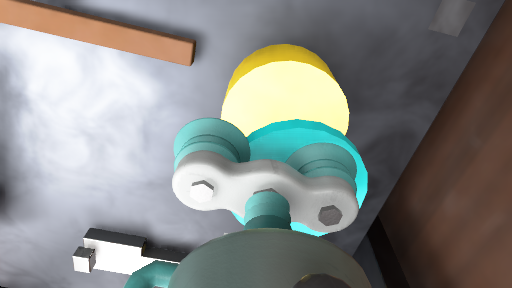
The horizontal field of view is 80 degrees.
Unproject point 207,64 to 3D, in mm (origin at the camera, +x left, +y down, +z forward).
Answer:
(42, -70, 268)

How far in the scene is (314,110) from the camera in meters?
0.233

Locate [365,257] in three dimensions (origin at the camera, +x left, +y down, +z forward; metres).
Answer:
(-0.129, 0.134, 0.362)

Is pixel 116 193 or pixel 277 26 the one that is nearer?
pixel 277 26

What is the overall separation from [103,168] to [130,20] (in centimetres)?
16.2

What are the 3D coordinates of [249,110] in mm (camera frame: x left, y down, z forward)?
(5, -26, 235)

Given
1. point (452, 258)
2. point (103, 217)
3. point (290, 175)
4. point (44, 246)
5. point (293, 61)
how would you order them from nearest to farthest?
1. point (290, 175)
2. point (293, 61)
3. point (452, 258)
4. point (103, 217)
5. point (44, 246)

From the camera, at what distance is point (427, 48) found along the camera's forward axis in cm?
25.6

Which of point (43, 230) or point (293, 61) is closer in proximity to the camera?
point (293, 61)

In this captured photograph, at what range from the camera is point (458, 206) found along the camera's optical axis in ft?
1.043

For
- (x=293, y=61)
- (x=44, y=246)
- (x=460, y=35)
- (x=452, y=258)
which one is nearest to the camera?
(x=293, y=61)

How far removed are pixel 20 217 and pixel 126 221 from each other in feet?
0.422

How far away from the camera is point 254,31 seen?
0.253 metres

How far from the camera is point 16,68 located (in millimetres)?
274

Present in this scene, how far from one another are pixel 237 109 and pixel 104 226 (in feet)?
0.838

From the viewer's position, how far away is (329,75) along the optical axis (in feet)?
0.725

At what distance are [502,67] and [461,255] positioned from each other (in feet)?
0.619

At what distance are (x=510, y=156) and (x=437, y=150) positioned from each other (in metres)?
0.095

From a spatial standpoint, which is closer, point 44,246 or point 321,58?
point 321,58

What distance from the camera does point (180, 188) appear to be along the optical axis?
110mm

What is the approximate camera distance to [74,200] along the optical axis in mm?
354

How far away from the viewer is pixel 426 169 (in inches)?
14.93

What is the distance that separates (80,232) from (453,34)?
0.449m
